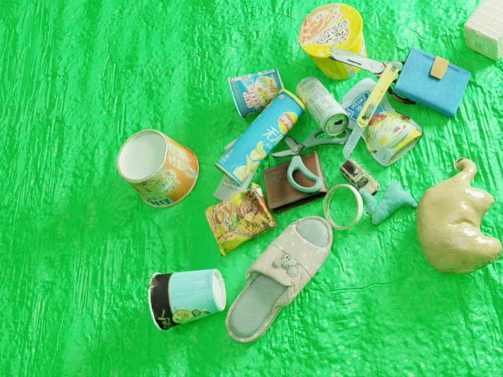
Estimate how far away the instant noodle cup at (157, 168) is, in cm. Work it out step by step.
Edge pixels: (128, 138), (186, 195)
Real size across the line of sight: about 17.4 cm
Size in the image = sqrt((186 - 128)^2 + (195 - 138)^2) = 81 px
Focal length: about 580 px
Depth = focal length * real size / size in the image = 580 * 17.4 / 81 = 124.6 cm
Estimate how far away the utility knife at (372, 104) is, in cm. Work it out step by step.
Edge pixels: (397, 61), (343, 154)
Real size across the line of sight: about 21.2 cm
Size in the image = sqrt((397 - 343)^2 + (154 - 61)^2) = 108 px
Depth = focal length * real size / size in the image = 580 * 21.2 / 108 = 113.9 cm
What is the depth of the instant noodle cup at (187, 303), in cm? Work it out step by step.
Edge pixels: (147, 298), (226, 298)
Real size across the line of sight: about 14.7 cm
Size in the image = 226 - 147 = 79 px
Depth = focal length * real size / size in the image = 580 * 14.7 / 79 = 107.9 cm
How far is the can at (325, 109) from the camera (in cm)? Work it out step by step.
Edge pixels: (302, 79), (343, 132)
Real size across the line of sight: about 13.7 cm
Size in the image = sqrt((343 - 302)^2 + (132 - 79)^2) = 67 px
Depth = focal length * real size / size in the image = 580 * 13.7 / 67 = 118.6 cm
